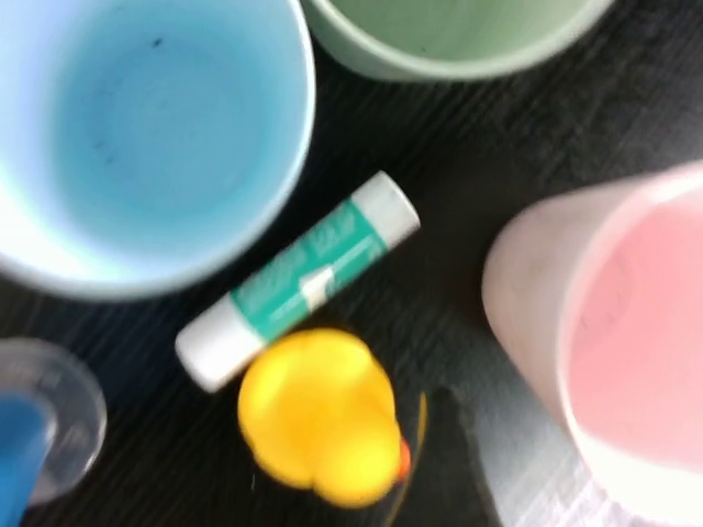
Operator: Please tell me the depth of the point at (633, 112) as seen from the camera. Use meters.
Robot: 0.250 m
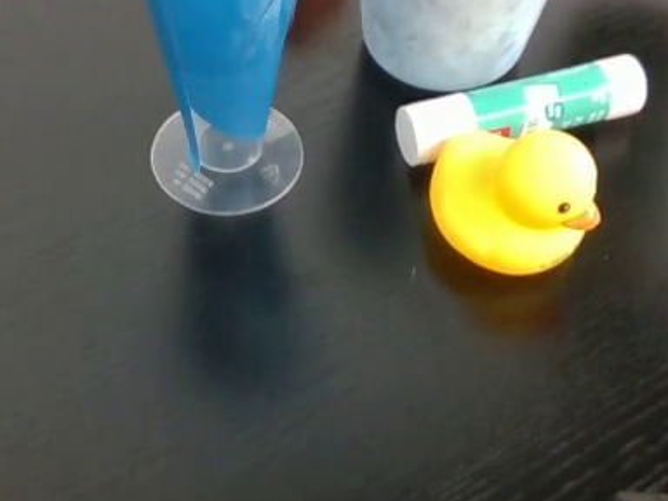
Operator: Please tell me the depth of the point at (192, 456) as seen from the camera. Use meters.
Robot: 0.309 m
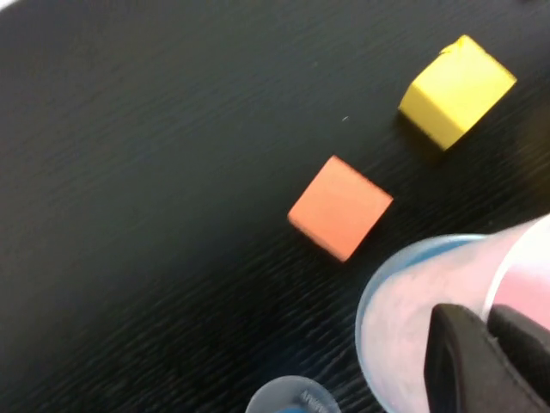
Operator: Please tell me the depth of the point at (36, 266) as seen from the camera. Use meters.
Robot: 0.319 m
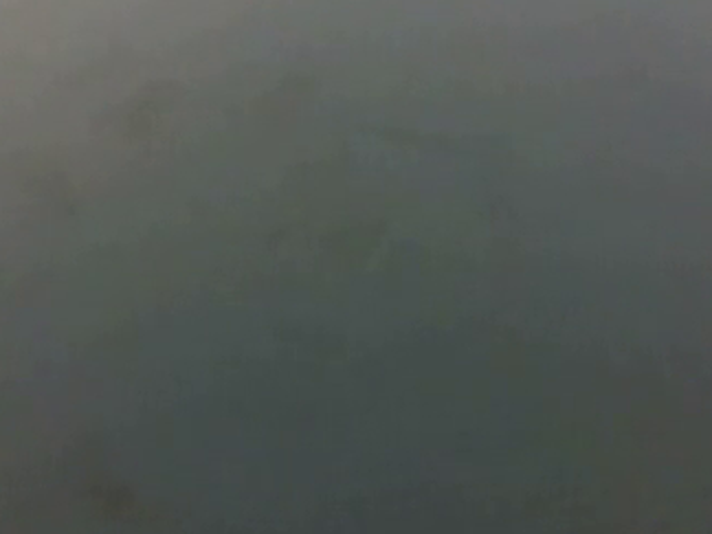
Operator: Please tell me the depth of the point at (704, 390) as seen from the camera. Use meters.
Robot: 0.259 m
